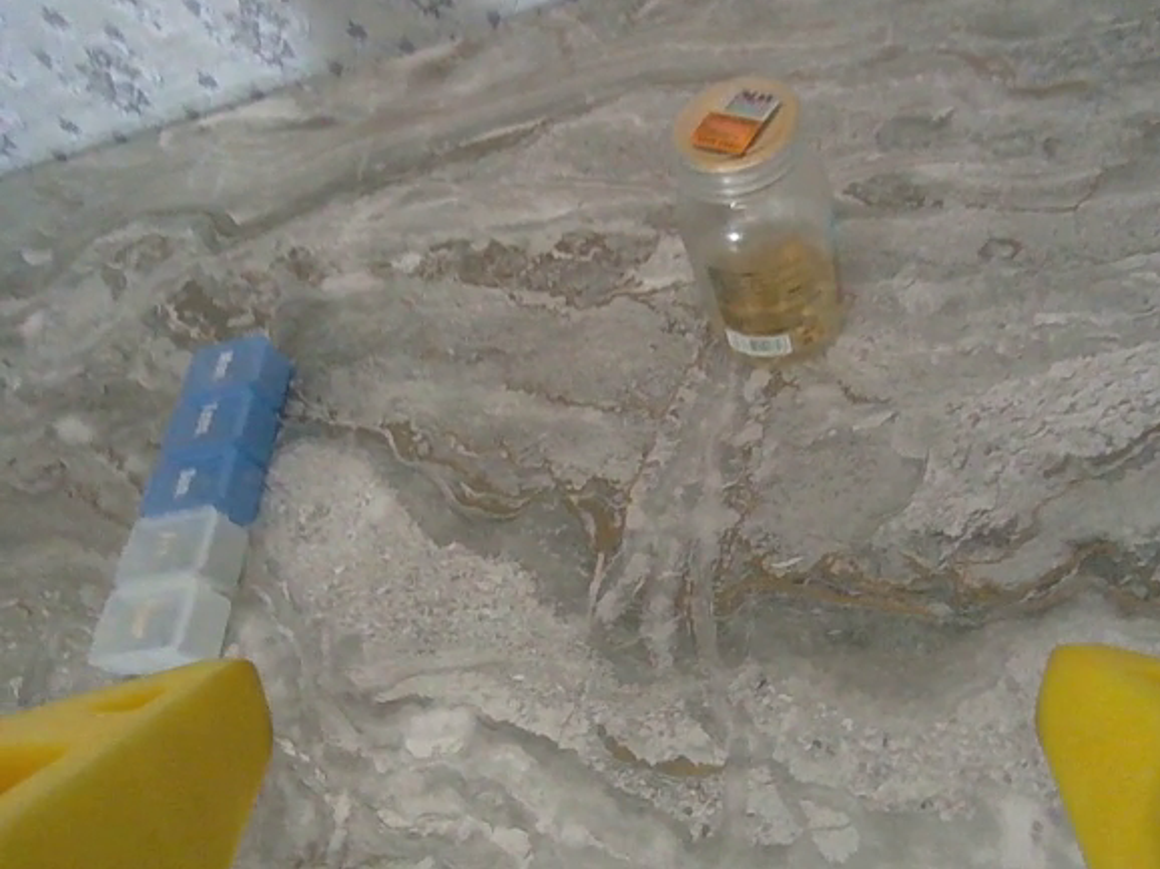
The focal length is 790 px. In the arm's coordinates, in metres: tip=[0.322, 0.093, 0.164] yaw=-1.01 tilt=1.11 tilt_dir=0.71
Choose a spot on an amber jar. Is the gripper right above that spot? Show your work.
Amber jar: pixel (759, 213)
Going straight down, the gripper lands at: (819, 845)
Offset right in the picture ≈ 0.016 m (as if seen from straight overhead; perspective puts the point's pixel left of the landing spot)
Offset up in the picture ≈ 0.153 m
Picture right, in the arm's axes = (cos(yaw), sin(yaw)) = (cos(-1.01), sin(-1.01)) = (0.532, -0.847)
Picture up, in the arm's axes = (-sin(yaw), cos(yaw)) = (0.847, 0.532)
Move = offset right × picture right + offset up × picture up = 0.016 × (0.532, -0.847) + 0.153 × (0.847, 0.532) = (0.138, 0.068) m
Goal = tip + move = (0.322, 0.093) + (0.138, 0.068) = (0.460, 0.161) m
Distance to move = √(0.138² + 0.068²) = 0.154 m
Lined up (within 0.02 m)? 0.154 ≥ 0.02, so no
